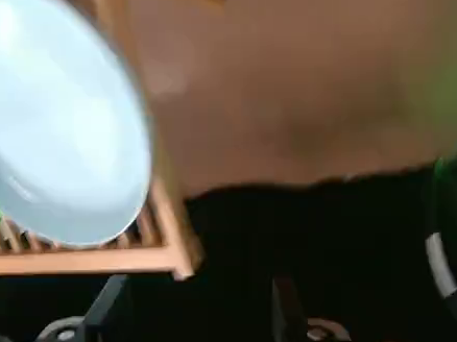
How far is the plate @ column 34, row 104 from my fingertips?
1. 184mm
2. 404mm
1
